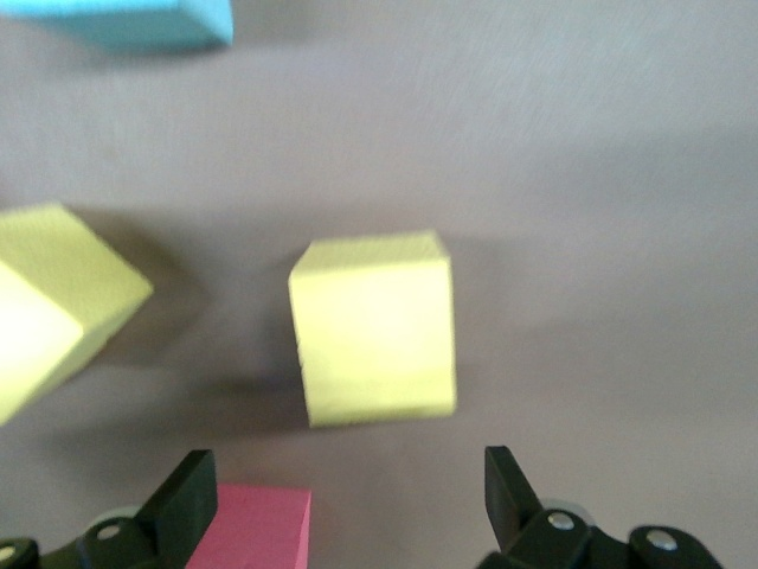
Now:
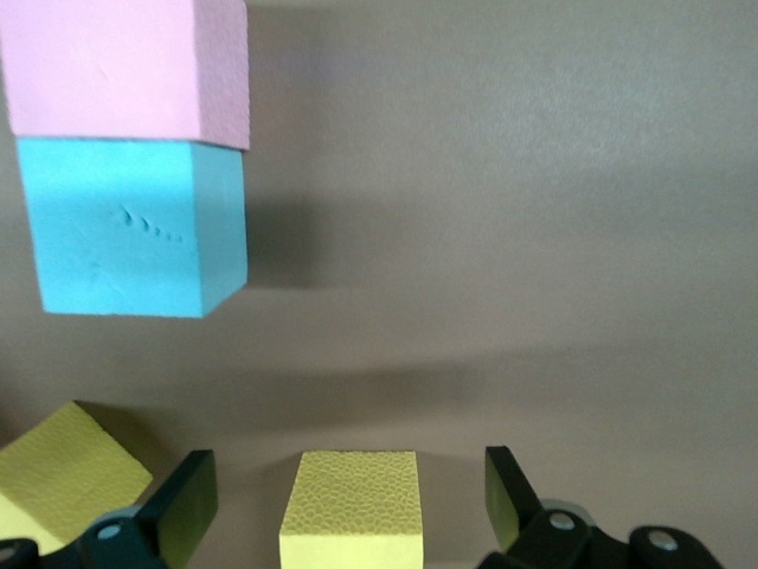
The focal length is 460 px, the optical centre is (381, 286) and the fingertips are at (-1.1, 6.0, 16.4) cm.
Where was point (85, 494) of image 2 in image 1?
[82, 281]
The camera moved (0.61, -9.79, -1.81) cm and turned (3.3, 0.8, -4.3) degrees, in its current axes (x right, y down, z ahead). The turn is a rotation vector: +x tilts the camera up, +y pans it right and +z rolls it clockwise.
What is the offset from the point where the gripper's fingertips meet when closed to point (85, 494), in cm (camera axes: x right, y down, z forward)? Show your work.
In image 1: (82, 281)
Lens distortion: small
Corrected for the turn = (82, 281) rotated by (-3.3, -0.8, 4.3) degrees = (73, 285)
Shift in y = 285 - 494 = -209 px
Pixels from centre = 285 - 286 = -1 px
Depth = (focal length · move down - pixels from centre · move ahead) / shift = (460 · (-9.79) - (-1) · (-1.81)) / (-209) = (-4503.4 - 1.81) / (-209) = -4505.21 / (-209) = 21.6 cm
Right of the camera ≈ -14.1 cm
Down from the camera ≈ 9.9 cm
Offset = (right, down, depth) - fingertips = (-14.1, 9.9, 21.6) - (-1.1, 6.0, 16.4) = (-13.0, 3.9, 5.2) cm
Between the fingers? no
